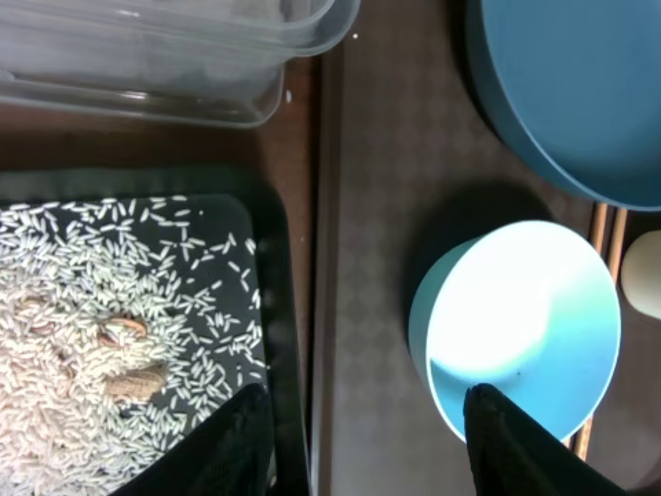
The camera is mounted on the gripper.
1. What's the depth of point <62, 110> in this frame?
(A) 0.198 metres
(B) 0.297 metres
A
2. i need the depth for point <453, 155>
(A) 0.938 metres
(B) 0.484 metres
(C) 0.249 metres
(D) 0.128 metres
C
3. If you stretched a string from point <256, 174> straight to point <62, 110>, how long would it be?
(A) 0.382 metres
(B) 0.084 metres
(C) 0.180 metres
B
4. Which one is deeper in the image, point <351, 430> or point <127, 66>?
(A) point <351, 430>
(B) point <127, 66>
A
